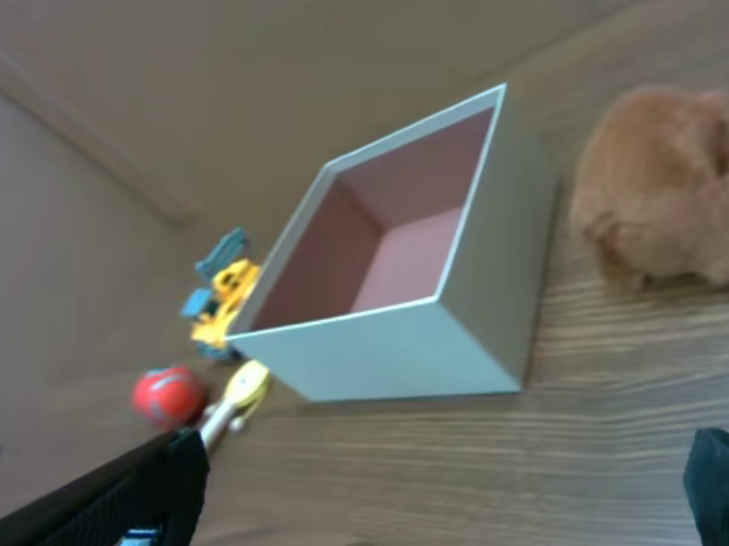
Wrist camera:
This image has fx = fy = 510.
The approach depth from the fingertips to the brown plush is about 16.7cm.
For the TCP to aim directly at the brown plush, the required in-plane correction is 10.8cm to the right and 0.6cm up.
